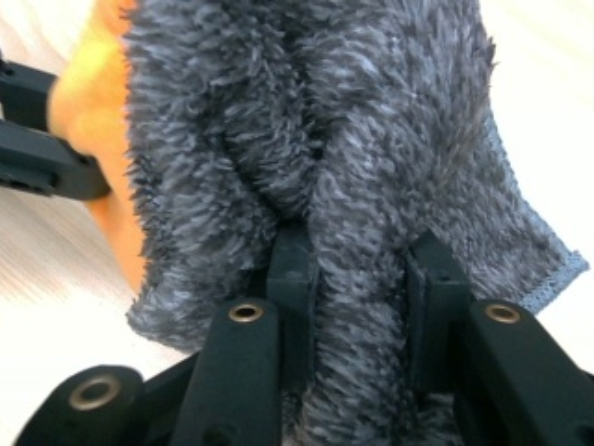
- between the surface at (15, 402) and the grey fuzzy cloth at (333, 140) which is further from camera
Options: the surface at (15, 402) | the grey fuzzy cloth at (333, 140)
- the surface at (15, 402)
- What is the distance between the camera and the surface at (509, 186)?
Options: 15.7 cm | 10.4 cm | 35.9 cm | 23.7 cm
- 10.4 cm
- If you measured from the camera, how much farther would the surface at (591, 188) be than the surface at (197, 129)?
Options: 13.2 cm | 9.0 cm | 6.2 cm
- 13.2 cm
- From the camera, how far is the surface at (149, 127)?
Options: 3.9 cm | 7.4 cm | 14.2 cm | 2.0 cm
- 7.4 cm
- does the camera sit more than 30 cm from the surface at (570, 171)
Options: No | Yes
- No
